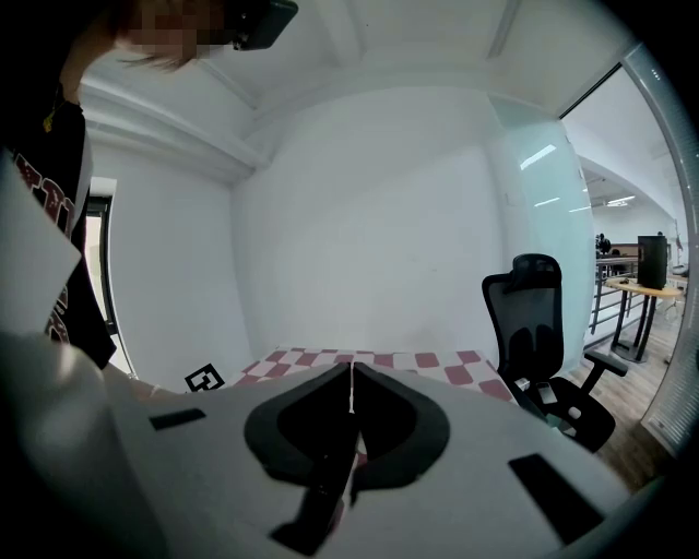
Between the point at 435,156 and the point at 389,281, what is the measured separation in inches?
36.31

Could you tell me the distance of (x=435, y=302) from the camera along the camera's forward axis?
1023 millimetres

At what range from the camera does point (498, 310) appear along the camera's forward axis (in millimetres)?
616

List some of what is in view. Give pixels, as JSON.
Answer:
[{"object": "black office chair", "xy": [540, 316]}]

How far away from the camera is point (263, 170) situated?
49.76 inches

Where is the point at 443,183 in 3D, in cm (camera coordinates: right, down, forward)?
(61.1, -62.4, 91.2)

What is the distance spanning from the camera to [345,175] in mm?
1077

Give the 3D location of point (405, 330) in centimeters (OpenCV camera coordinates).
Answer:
(38.4, 36.1, 109.7)

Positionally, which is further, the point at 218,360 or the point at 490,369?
the point at 218,360

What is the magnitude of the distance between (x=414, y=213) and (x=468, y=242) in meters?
0.399

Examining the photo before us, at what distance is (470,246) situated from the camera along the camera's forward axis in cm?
92.1

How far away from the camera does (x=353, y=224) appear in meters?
1.107

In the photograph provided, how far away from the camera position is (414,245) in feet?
3.335

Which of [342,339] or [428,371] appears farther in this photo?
[342,339]

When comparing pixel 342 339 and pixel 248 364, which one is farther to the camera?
pixel 248 364

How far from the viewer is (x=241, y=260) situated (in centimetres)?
143.8

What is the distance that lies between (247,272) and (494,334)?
213.4cm

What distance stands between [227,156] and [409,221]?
1581mm
